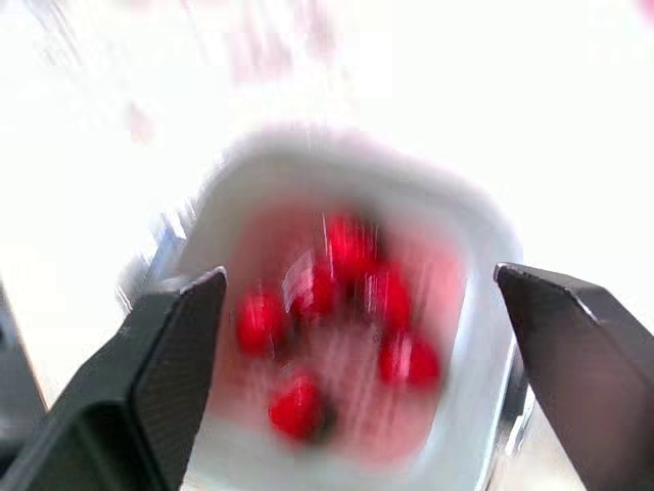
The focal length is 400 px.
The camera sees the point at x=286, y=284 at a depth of 19.9 cm.
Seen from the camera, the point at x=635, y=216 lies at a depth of 22.1 cm.
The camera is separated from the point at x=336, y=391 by 18.8 cm.
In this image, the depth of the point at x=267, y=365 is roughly 19.1 cm.
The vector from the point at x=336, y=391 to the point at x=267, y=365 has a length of 3.5 cm.
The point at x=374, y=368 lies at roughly 18.9 cm from the camera.
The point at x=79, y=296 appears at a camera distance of 22.5 cm.
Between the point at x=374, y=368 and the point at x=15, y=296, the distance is 20.7 cm.
